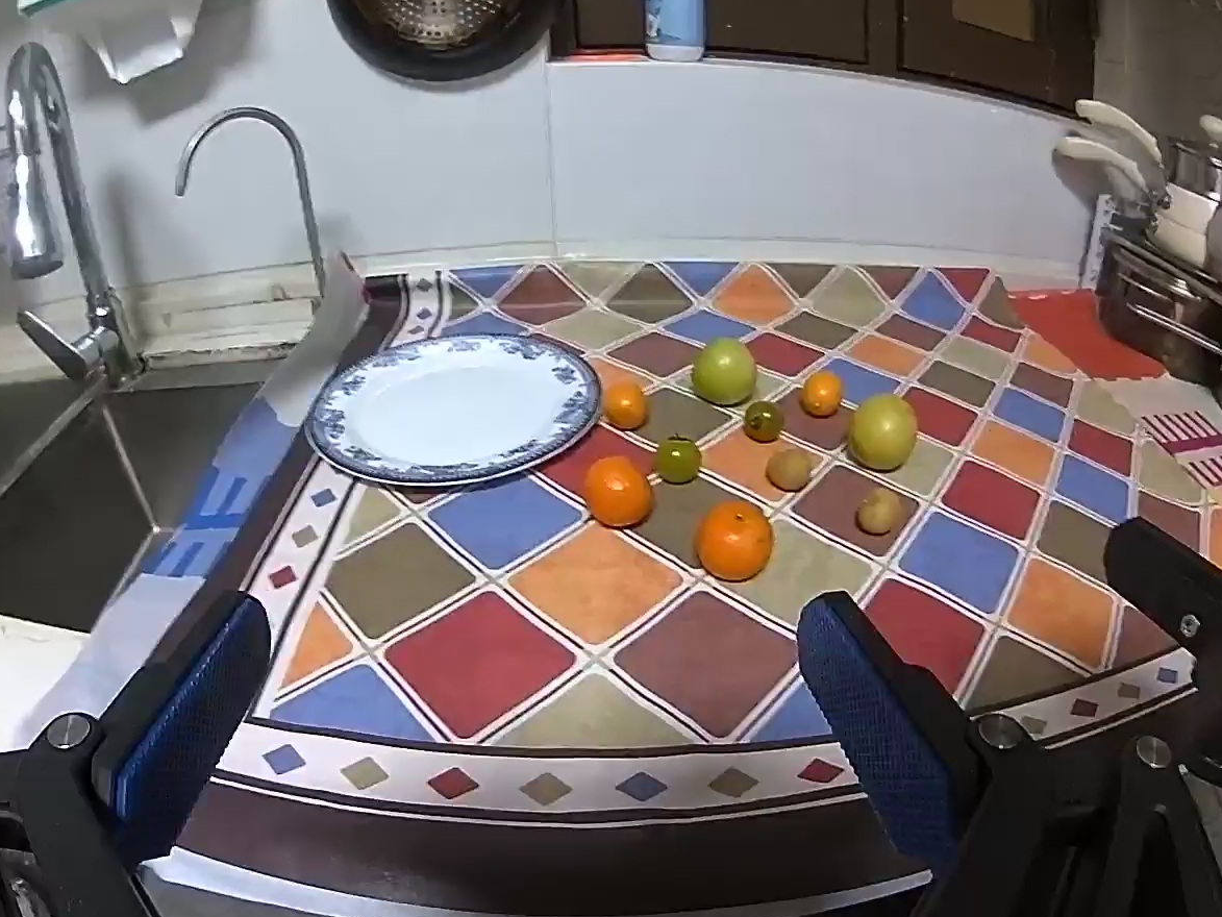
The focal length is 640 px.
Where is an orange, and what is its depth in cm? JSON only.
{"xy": [734, 536], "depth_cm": 31.1}
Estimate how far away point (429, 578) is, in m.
0.336
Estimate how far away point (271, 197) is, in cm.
62.4
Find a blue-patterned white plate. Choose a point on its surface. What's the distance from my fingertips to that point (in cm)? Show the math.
Where the fingertips would meet: at (532, 580), depth ≈ 13.1 cm
Blue-patterned white plate: at (450, 409), depth ≈ 48.5 cm
Ahead = object depth − fingertip depth = 48.5 − 13.1 = 35.4 cm
Right of the fingertips ≈ -6.3 cm
Down from the fingertips ≈ -3.8 cm
Straight-line distance = √(ahead² + right² + down²) = √(35.4² + (-6.3)² + (-3.8)²) = 36.2 cm
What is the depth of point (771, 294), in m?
0.626
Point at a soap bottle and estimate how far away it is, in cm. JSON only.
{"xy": [676, 28], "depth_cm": 53.8}
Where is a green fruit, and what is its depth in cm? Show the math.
Location: (723, 371)
Edges: (724, 338), (724, 405)
Span in the image = 405 − 338 = 67 px
Actual span ≈ 5.0 cm
Distance = focal length × actual span / span in the image = 640 × 5.0 / 67 = 47.8 cm
